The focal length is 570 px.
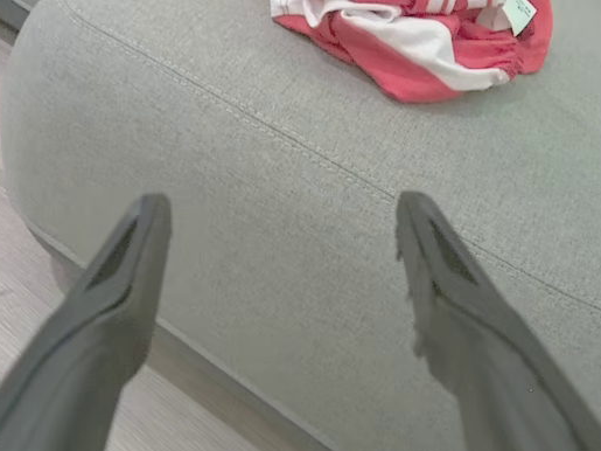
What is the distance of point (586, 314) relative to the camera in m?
0.352

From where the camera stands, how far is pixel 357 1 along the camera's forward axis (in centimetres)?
37.2

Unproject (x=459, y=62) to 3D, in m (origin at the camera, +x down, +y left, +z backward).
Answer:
(-0.113, -0.110, -0.385)

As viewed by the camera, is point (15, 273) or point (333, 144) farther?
point (15, 273)

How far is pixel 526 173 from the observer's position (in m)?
0.382

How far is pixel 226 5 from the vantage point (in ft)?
1.392

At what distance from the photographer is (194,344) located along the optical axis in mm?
499

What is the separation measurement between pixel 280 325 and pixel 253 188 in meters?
0.107

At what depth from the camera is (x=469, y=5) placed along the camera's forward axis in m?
0.386

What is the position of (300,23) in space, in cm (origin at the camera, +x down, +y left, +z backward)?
(-14.8, 0.0, -40.6)

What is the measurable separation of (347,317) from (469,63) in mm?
194

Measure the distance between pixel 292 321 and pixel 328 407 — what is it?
0.257 feet

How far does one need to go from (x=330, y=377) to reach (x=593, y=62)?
38.0 cm

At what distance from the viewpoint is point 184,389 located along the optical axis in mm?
601

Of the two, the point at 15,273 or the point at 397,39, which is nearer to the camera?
the point at 397,39

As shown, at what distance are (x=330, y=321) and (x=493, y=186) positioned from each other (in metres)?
0.141

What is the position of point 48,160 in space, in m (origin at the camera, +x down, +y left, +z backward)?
(-0.054, 0.210, -0.470)

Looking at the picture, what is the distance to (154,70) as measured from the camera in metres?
0.395

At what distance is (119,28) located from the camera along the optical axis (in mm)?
407

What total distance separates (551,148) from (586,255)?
0.084 meters

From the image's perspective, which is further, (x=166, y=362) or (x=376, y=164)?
(x=166, y=362)
